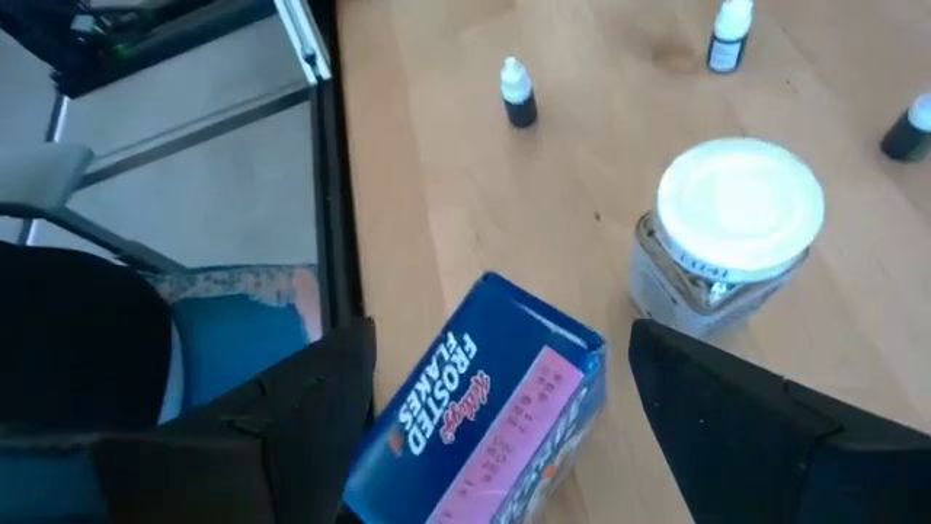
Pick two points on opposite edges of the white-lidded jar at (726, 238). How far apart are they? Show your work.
Real size ≈ 4.5 cm
Opposite edges: (654, 201), (793, 272)
Size in pixels = √((793 - 654)² + (272 - 201)²) = 156 px
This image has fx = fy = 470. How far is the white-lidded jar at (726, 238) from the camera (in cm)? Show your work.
Depth = focal length · real size / size in pixels = 470 · 4.5 / 156 = 13.6 cm
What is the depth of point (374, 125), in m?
0.345
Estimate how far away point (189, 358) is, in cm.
53.3
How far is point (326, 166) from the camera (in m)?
0.340
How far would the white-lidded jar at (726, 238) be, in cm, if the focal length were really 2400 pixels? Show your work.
Depth = focal length · real size / size in pixels = 2400 · 4.5 / 156 = 69.2 cm
